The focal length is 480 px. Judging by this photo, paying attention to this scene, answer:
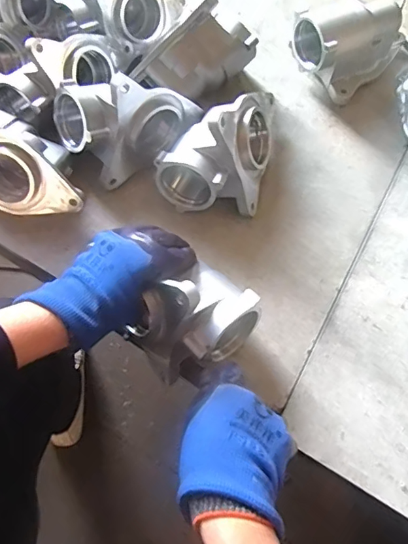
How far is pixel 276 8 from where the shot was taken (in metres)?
0.738

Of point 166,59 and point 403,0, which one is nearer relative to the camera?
point 166,59

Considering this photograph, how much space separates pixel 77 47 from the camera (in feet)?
1.802

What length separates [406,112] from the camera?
2.051 ft

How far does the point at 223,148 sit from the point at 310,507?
648 millimetres

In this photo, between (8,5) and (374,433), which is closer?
(374,433)

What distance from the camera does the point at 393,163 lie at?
0.629 metres

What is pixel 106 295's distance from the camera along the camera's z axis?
41.7 cm

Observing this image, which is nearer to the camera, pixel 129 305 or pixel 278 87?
pixel 129 305

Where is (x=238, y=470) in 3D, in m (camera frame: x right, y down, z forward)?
(0.025, 0.145, 0.376)

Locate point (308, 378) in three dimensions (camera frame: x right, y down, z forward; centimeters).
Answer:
(10.5, 10.6, 51.3)

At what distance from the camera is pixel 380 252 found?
57.2cm

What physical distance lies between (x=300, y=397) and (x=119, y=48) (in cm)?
49.3

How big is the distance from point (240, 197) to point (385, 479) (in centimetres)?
31.4

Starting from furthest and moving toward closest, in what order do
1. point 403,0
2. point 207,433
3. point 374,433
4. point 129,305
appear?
point 403,0 → point 374,433 → point 129,305 → point 207,433

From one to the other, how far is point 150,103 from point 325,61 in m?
0.242

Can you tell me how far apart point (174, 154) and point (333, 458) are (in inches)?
13.42

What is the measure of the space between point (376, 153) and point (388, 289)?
190 mm

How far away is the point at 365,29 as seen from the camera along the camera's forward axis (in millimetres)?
610

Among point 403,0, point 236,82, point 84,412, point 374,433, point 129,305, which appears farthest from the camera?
point 84,412

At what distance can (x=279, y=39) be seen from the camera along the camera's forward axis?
2.317ft

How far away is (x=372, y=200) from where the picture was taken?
0.603 meters

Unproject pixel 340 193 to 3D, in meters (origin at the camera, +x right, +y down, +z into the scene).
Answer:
(0.169, -0.098, 0.605)
